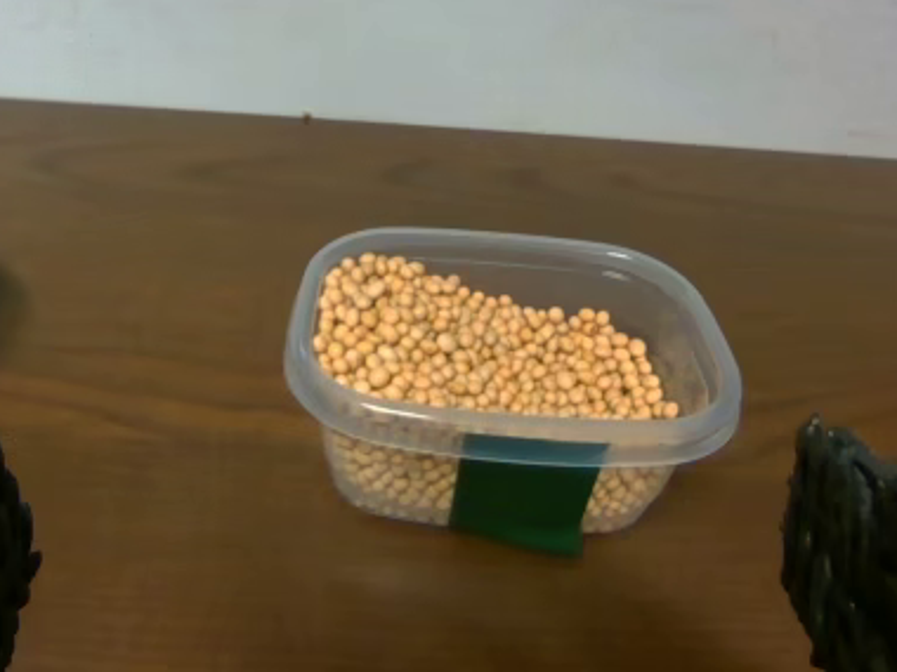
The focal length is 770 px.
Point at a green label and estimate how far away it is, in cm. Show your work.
Pixel: (518, 498)
Edge pixels: (458, 473), (587, 501)
Apparent size = sqrt((587 - 458)^2 + (501 - 473)^2) = 132 px
True size ≈ 4.7 cm
Distance from the camera = focal length * true size / apparent size = 770 * 4.7 / 132 = 27.4 cm
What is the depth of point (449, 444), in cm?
24.1
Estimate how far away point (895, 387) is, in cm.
38.0
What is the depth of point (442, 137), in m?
0.596
